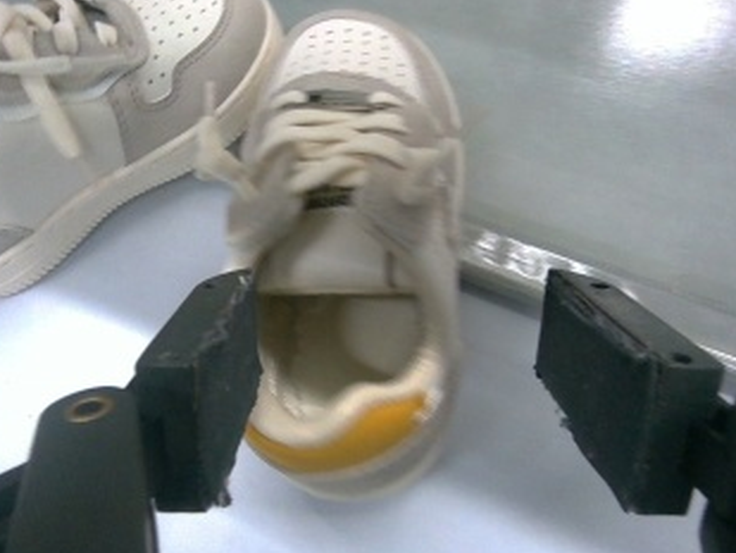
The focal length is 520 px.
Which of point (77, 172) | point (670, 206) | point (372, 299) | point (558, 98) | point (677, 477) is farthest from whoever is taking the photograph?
point (558, 98)

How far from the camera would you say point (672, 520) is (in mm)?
153

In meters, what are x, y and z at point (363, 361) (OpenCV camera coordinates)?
(-0.001, 0.020, 0.121)

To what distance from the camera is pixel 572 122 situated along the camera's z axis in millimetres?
217

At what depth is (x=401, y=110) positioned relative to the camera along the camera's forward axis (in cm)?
14.0

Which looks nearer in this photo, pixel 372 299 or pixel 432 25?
pixel 372 299

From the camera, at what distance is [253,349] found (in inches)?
3.68

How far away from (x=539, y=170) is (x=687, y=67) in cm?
8.7

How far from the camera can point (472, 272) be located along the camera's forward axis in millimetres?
189

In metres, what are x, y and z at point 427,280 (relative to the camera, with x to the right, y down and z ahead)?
(0.012, 0.001, 0.104)

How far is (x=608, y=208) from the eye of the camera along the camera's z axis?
19.9cm

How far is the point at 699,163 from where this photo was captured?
205 millimetres

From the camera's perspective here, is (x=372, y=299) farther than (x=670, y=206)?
No

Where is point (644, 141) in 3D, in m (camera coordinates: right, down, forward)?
(0.112, -0.054, 0.211)

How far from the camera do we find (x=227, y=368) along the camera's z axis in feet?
0.262

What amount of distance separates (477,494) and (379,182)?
0.105m

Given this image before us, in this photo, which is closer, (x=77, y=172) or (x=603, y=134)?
(x=77, y=172)

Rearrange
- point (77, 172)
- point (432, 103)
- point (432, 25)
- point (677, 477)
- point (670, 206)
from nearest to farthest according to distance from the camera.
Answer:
point (677, 477) → point (432, 103) → point (77, 172) → point (670, 206) → point (432, 25)

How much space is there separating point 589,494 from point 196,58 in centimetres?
19.2

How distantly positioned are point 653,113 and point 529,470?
156 mm

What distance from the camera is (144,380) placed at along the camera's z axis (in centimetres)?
6.8

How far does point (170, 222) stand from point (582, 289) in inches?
6.64

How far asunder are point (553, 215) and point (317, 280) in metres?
0.114
